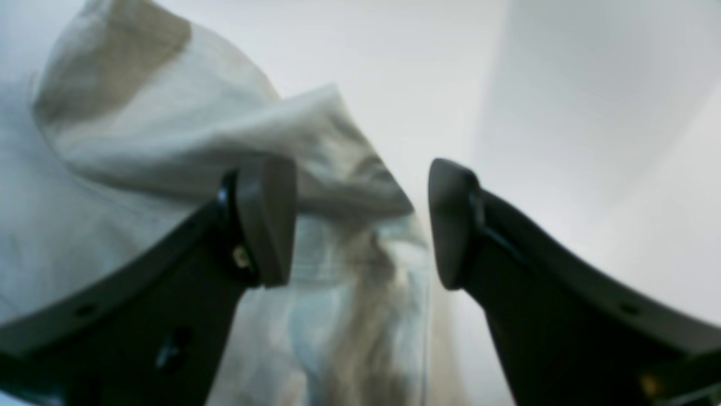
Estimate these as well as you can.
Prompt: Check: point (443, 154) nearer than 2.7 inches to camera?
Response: no

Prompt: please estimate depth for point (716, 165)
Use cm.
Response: 17.0 centimeters from the camera.

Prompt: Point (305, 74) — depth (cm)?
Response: 15.7 centimeters or so.

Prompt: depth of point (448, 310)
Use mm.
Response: It's about 162 millimeters away.

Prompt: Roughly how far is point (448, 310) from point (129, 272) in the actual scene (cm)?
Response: About 14.3 centimeters, straight-line.

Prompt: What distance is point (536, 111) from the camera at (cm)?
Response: It's roughly 16.4 centimeters from the lens.

